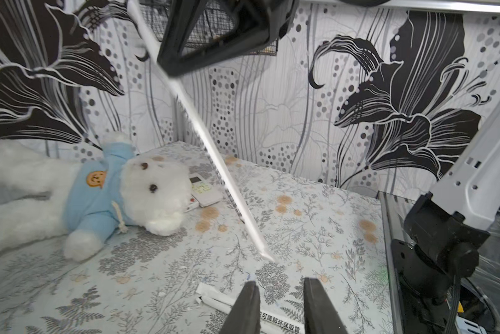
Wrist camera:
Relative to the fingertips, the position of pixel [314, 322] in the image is lower.
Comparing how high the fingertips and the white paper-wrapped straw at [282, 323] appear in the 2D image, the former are higher.
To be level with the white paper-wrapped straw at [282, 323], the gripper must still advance 106 mm.
